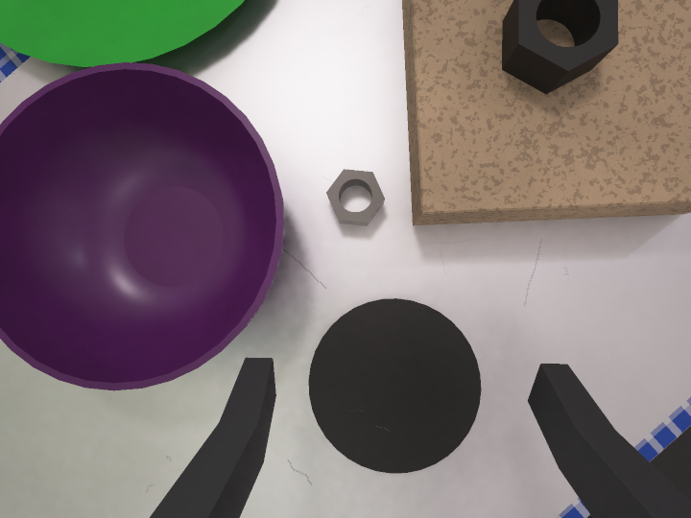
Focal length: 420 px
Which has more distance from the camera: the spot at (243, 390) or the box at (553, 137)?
box at (553, 137)
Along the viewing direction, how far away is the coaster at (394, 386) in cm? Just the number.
21.2
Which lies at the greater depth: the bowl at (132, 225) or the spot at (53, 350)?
bowl at (132, 225)
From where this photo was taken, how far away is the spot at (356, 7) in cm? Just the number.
23.0
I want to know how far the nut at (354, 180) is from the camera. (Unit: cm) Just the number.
21.4
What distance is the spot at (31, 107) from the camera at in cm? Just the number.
18.0
